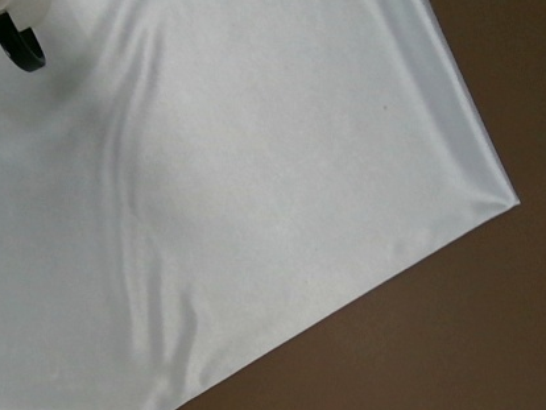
1. How far is the spot at pixel (x=210, y=63) from where the picture was taken?
46.5cm
2. Depth reading at the spot at pixel (x=123, y=326)?
47.4cm
3. Need depth of the spot at pixel (x=530, y=234) from the camera.
52.8cm
4. distance from camera to the spot at pixel (x=243, y=74)?
47.0cm
